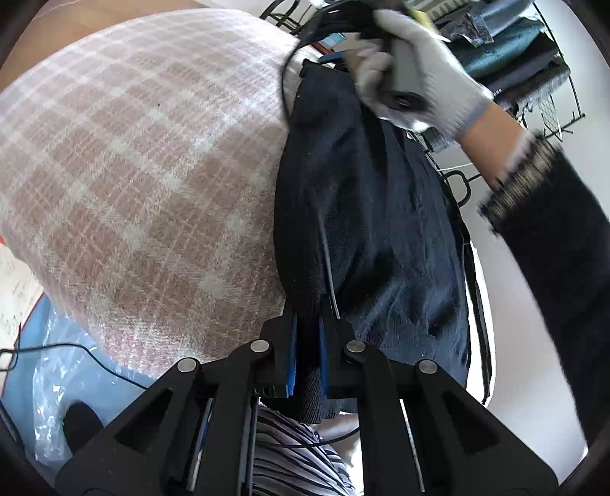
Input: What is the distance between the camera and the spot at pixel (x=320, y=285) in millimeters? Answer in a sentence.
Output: In this image, the depth of the spot at pixel (x=320, y=285) is roughly 127 millimetres.
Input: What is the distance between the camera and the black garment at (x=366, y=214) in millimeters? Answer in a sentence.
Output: In this image, the depth of the black garment at (x=366, y=214) is roughly 201 millimetres.
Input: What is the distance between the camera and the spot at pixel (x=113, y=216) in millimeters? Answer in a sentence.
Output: In this image, the depth of the spot at pixel (x=113, y=216) is roughly 90 millimetres.
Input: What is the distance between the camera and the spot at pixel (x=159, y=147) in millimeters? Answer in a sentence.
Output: In this image, the depth of the spot at pixel (x=159, y=147) is roughly 120 millimetres.
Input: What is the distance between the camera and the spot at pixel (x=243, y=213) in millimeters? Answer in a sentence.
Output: In this image, the depth of the spot at pixel (x=243, y=213) is roughly 140 millimetres.
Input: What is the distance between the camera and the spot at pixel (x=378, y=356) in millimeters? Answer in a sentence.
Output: In this image, the depth of the spot at pixel (x=378, y=356) is roughly 74 millimetres.
